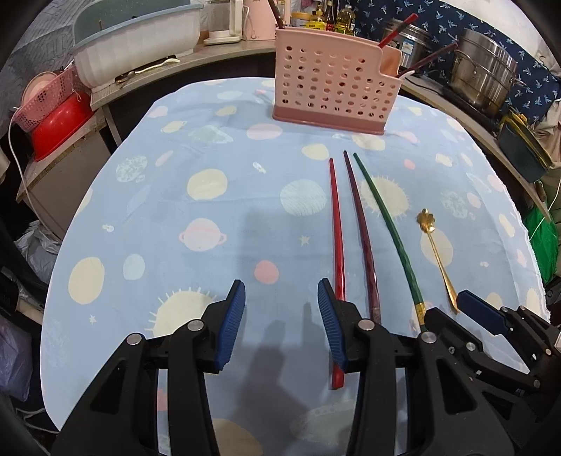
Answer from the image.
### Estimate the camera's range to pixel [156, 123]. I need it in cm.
29.5 centimeters.

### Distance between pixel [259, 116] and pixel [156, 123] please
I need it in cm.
18.2 centimeters.

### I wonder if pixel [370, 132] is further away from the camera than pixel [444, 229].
Yes.

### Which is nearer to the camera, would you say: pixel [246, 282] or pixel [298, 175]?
Pixel [246, 282].

